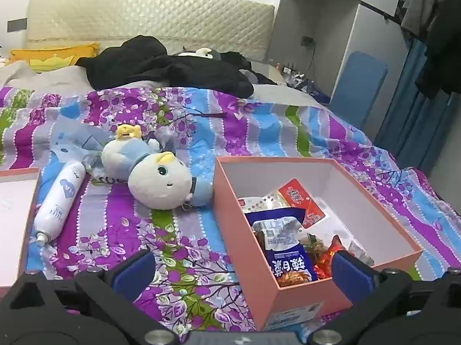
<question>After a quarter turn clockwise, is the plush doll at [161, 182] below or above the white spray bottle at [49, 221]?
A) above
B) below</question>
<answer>B</answer>
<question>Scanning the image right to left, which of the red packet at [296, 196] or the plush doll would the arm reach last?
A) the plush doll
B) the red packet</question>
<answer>A</answer>
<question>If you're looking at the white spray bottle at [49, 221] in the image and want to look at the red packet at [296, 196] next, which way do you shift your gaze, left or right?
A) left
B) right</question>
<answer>B</answer>
